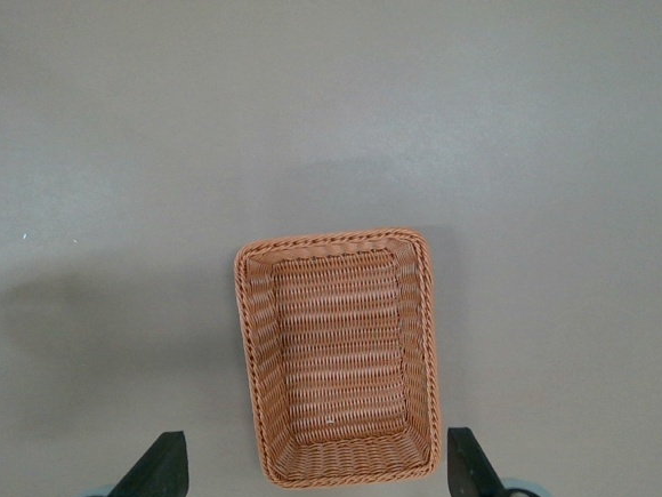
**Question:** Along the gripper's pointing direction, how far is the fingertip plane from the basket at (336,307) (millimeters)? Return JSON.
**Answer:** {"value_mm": 441}

